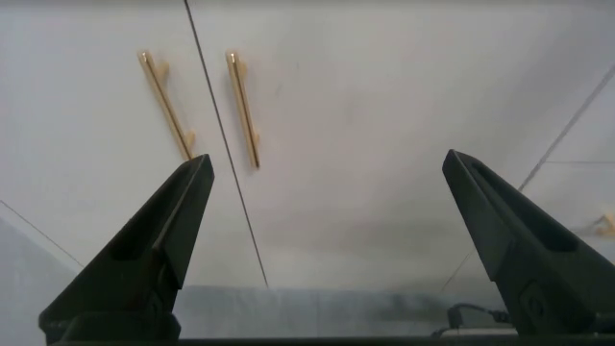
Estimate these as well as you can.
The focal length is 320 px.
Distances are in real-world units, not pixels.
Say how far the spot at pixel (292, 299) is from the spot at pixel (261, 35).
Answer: The distance is about 71.1 centimetres.
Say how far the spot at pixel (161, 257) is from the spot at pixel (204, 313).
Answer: The distance is about 82.1 centimetres.
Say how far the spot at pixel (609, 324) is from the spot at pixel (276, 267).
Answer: The distance is about 62.8 centimetres.
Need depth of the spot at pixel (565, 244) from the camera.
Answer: That's 8.0 centimetres.
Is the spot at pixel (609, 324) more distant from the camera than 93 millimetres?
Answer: No
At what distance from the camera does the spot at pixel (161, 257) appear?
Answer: 8.1 centimetres or so.
